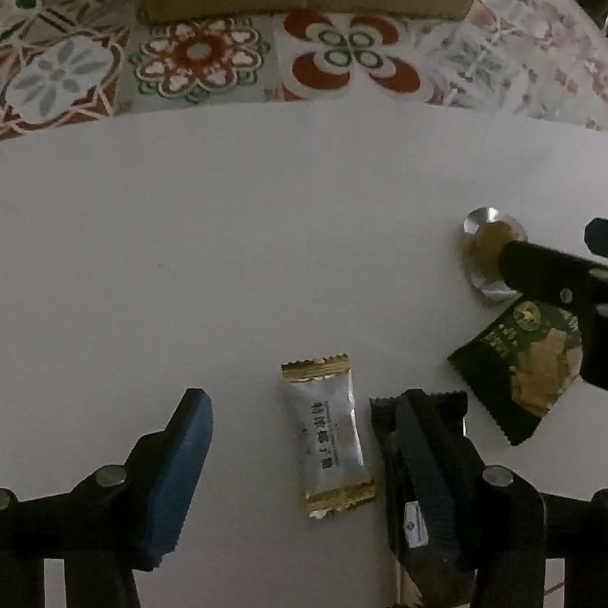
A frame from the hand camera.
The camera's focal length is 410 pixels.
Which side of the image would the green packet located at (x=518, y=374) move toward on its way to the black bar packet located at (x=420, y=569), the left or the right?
left
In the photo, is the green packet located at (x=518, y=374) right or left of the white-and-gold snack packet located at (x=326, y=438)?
right
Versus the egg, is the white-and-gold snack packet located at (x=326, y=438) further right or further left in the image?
left
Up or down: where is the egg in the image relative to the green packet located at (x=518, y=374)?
up
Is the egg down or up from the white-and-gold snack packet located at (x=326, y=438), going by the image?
up
